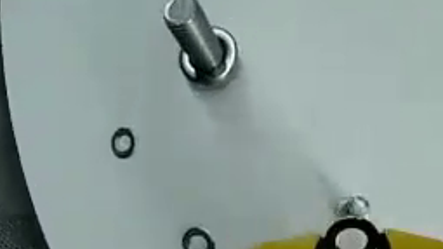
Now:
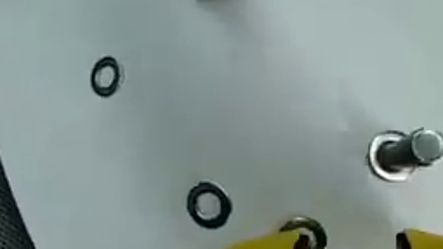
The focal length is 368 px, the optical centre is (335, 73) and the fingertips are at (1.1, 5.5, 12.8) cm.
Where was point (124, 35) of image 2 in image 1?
[134, 111]
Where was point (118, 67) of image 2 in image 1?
[133, 136]
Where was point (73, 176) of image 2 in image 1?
[95, 216]
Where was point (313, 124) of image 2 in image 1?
[291, 188]
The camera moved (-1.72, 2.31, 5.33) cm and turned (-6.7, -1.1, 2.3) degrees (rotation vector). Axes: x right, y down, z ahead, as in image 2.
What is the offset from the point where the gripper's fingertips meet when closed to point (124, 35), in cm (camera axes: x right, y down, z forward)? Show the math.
In image 1: (134, 111)
Lens distortion: too large to triangulate
Depth by eye: about 15.6 cm
Right of the camera: about -10.2 cm
Down from the camera: about -1.8 cm
Offset = (right, down, depth) - fingertips = (-10.2, -1.8, 15.6) - (1.1, 5.5, 12.8) = (-11.3, -7.3, 2.8) cm
Between the fingers? no
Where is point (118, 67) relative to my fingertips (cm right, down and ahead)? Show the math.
In image 1: (133, 136)
Lens distortion: too large to triangulate
Depth by eye: about 15.2 cm
Right of the camera: about -10.3 cm
Down from the camera: about -0.3 cm
Offset = (right, down, depth) - fingertips = (-10.3, -0.3, 15.2) - (1.1, 5.5, 12.8) = (-11.4, -5.8, 2.4) cm
Between the fingers? no
